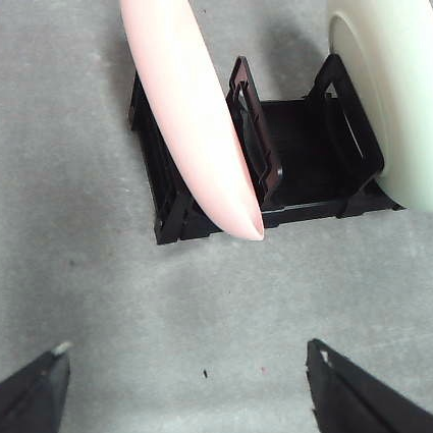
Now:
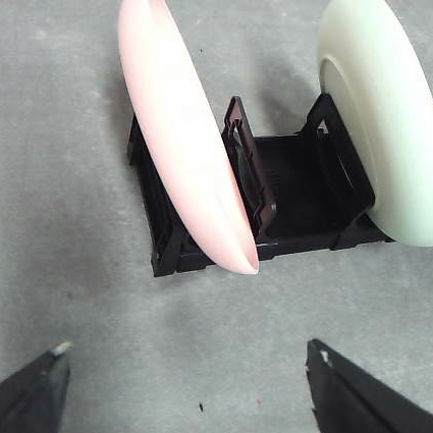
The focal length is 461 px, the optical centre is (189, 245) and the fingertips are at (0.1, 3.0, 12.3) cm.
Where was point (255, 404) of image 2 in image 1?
[259, 371]
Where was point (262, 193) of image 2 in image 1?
[268, 158]
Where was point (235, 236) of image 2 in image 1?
[241, 203]
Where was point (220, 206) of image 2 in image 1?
[225, 168]
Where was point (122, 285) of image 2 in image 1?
[125, 253]
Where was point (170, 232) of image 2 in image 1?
[173, 200]
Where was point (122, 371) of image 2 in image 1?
[126, 338]
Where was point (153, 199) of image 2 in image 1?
[156, 165]
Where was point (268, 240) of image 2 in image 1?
[273, 207]
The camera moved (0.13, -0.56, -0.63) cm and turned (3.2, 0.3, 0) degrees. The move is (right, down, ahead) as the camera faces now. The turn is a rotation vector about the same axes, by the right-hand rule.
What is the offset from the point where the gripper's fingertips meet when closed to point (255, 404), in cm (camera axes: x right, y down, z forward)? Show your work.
Match in image 1: (259, 371)
Lens distortion: small
With the camera's turn undone = (259, 371) rotated by (-3.2, -0.3, 0) degrees = (258, 399)
Shift in y = 399 - 404 = -5 px, too small to triangulate
Depth by eye: about 33.8 cm
Right of the camera = (x - centre x) * depth / focal length = (255 - 189) * 33.8 / 461 = 4.8 cm
Down from the camera = (y - centre y) * depth / focal length = (404 - 245) * 33.8 / 461 = 11.7 cm
From the fingertips = (right, down, depth) - fingertips = (4.8, 11.7, 33.8) - (0.1, 3.0, 12.3) = (4.7, 8.7, 21.5) cm
Between the fingers? no
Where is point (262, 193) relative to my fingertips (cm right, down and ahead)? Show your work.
Match in image 1: (268, 158)
Lens distortion: small, but the shift is too small to rely on once the turn is undone
Depth by eye: about 33.4 cm
Right of the camera = (x - centre x) * depth / focal length = (262 - 189) * 33.4 / 461 = 5.3 cm
Down from the camera = (y - centre y) * depth / focal length = (193 - 245) * 33.4 / 461 = -3.8 cm
From the fingertips = (right, down, depth) - fingertips = (5.3, -3.8, 33.4) - (0.1, 3.0, 12.3) = (5.2, -6.8, 21.1) cm
Between the fingers? no
